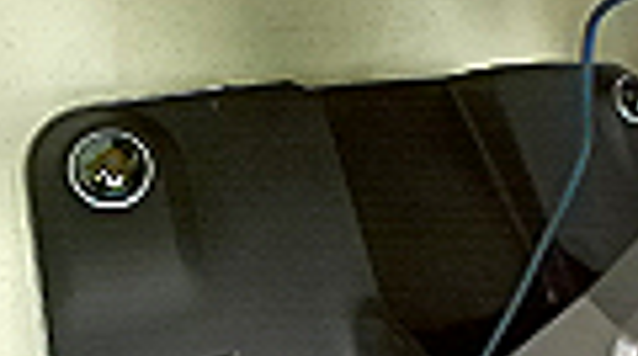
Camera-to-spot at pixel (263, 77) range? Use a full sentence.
Looking through the camera, the spot at pixel (263, 77) is about 71.2 centimeters away.
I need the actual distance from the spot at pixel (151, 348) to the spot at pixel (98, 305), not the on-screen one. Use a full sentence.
The distance of the spot at pixel (151, 348) from the spot at pixel (98, 305) is about 4.4 centimeters.
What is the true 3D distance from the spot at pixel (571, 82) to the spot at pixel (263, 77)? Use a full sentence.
Measured in 3D, the distance from the spot at pixel (571, 82) to the spot at pixel (263, 77) is 40.3 centimeters.
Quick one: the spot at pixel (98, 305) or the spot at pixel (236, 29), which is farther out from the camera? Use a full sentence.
Of the spot at pixel (236, 29) and the spot at pixel (98, 305), the one farther from the camera is the spot at pixel (236, 29).
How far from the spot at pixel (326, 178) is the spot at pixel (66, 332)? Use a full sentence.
The spot at pixel (66, 332) and the spot at pixel (326, 178) sit about 20.7 centimeters from each other.
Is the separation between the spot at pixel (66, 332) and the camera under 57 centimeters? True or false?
true
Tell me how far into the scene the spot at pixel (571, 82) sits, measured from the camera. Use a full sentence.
The estimated depth of the spot at pixel (571, 82) from the camera is 52.6 centimeters.
